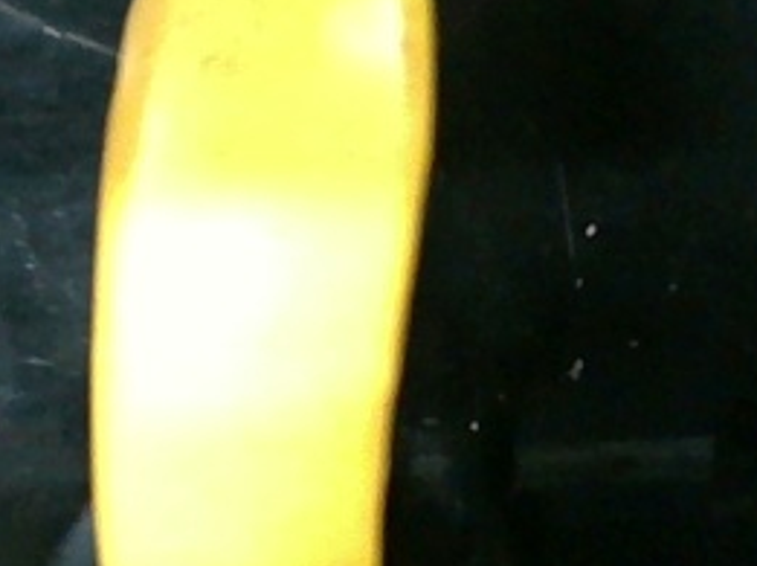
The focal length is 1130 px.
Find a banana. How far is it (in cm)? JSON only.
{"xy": [271, 129], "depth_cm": 11.8}
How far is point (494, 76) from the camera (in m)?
0.15
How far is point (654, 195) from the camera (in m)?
0.16
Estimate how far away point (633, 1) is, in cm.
15.0
